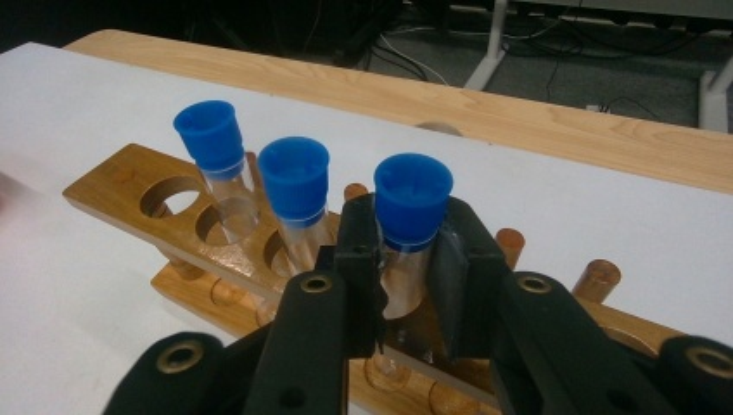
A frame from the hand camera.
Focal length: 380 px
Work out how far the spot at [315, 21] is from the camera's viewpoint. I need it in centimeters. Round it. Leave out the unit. 143
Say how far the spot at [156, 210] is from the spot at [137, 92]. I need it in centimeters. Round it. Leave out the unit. 29
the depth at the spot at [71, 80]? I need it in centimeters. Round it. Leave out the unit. 41
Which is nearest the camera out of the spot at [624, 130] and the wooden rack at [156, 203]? wooden rack at [156, 203]
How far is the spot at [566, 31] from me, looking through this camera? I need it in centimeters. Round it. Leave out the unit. 170
